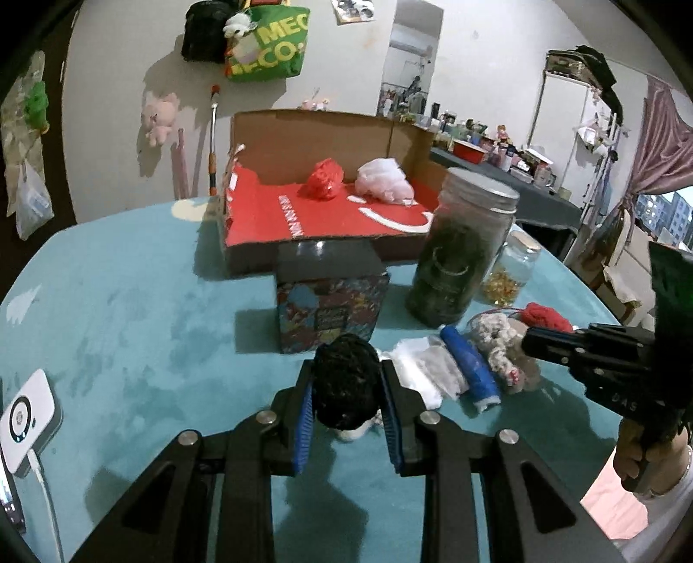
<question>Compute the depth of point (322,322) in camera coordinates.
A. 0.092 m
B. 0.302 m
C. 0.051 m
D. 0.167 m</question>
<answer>D</answer>
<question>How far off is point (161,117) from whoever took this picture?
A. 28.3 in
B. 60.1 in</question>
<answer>A</answer>
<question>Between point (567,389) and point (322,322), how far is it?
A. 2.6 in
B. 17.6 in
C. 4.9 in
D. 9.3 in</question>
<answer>D</answer>
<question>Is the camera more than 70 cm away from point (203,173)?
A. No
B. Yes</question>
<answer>B</answer>
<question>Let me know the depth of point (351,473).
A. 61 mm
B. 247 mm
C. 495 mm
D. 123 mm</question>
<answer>D</answer>
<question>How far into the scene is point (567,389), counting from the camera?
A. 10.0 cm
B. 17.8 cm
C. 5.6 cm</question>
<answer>B</answer>
